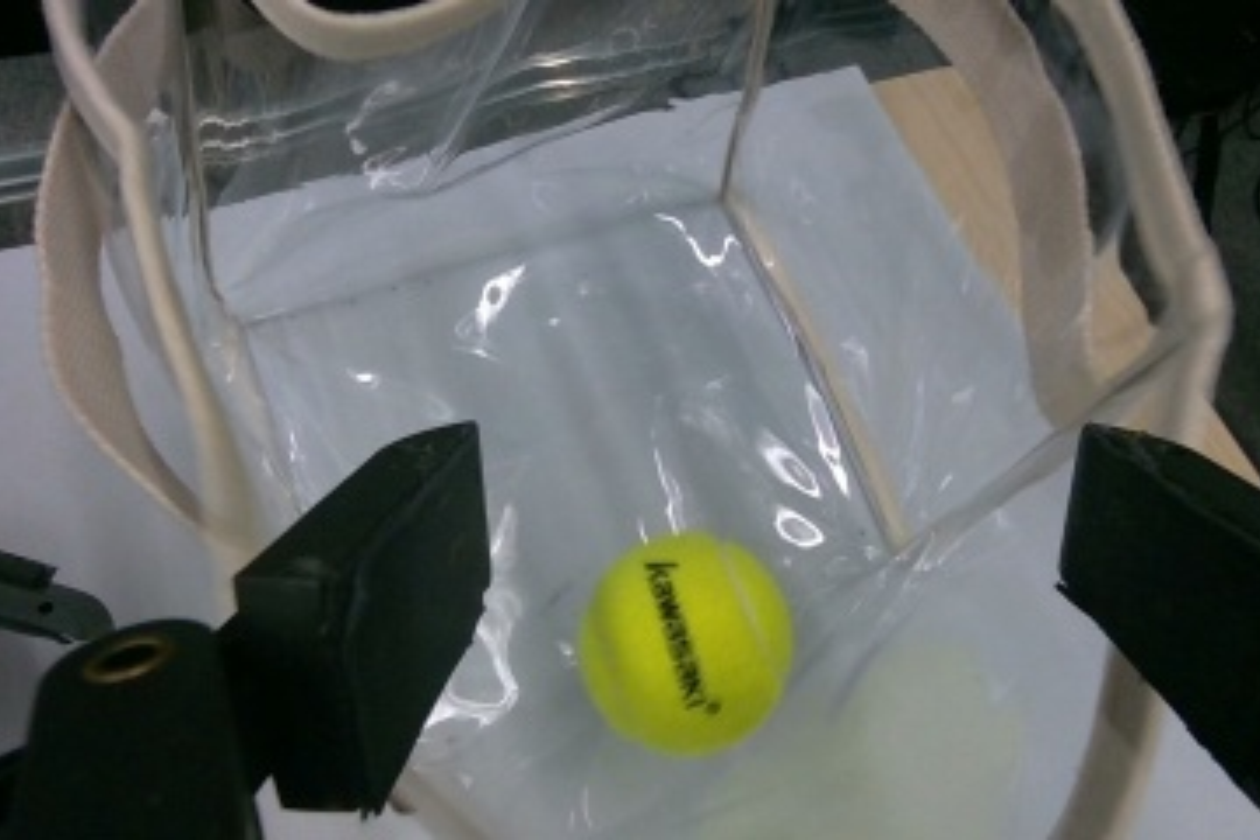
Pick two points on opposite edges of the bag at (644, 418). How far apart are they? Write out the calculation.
Real size: about 19.7 cm
Edge pixels: (82, 418), (1205, 418)
Size in pixels = 1205 - 82 = 1123 px
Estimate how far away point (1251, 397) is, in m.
1.22
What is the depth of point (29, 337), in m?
0.31
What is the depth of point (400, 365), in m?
0.33
